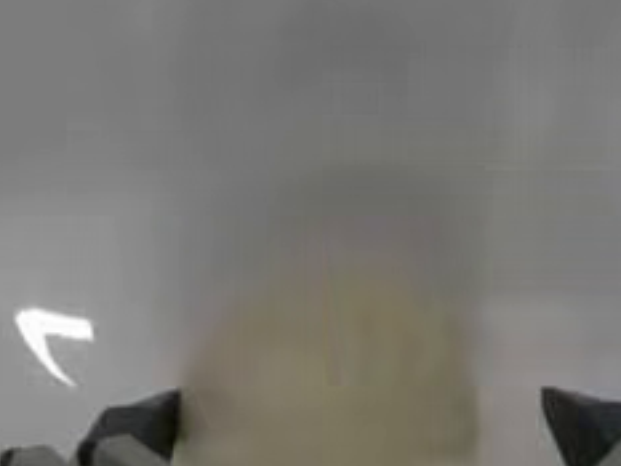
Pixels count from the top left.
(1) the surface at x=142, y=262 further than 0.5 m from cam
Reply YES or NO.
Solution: NO
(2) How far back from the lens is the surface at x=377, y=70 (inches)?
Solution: 8.9 in
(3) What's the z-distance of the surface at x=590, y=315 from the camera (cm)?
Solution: 24.4 cm
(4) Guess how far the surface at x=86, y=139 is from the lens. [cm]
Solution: 22.0 cm
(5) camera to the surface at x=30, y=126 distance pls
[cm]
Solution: 21.8 cm
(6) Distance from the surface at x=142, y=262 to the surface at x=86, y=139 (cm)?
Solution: 3.4 cm
